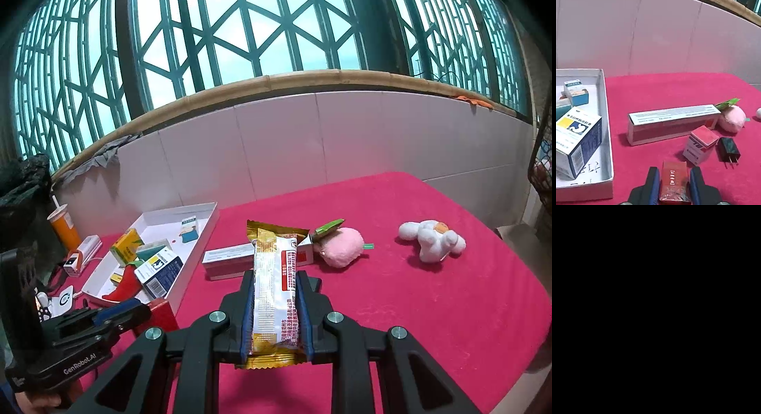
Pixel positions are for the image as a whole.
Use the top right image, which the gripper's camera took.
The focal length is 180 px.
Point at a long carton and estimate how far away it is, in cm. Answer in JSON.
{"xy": [673, 124], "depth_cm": 29.3}
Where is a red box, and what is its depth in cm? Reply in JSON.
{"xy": [674, 191], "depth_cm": 10.6}
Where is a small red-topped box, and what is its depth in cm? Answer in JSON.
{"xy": [700, 144], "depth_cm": 25.2}
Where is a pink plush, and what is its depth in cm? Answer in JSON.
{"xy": [732, 118], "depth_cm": 34.5}
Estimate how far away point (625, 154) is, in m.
0.261
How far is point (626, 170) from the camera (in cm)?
23.9
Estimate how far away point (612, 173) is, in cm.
18.2
